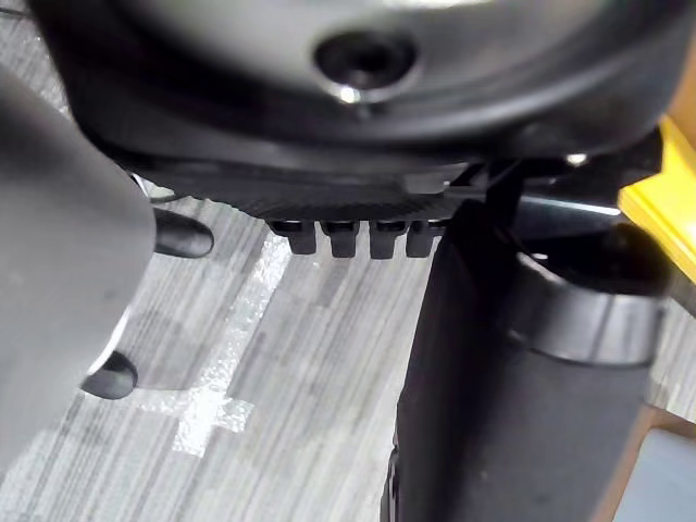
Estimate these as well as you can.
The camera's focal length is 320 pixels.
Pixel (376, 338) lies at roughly 28.1 inches from the camera.
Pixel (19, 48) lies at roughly 17.8 inches from the camera.
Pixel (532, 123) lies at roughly 1.6 inches from the camera.
